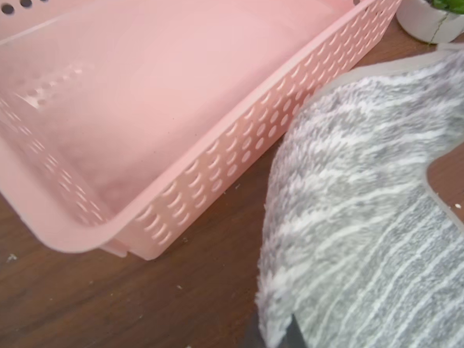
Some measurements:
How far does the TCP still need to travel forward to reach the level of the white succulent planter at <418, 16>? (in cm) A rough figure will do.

25 cm.

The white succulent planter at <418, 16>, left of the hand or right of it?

Right.

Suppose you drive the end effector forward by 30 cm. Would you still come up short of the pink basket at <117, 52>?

No.

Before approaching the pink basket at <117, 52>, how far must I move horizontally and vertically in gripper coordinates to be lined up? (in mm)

Left by 140 mm, up by 58 mm.

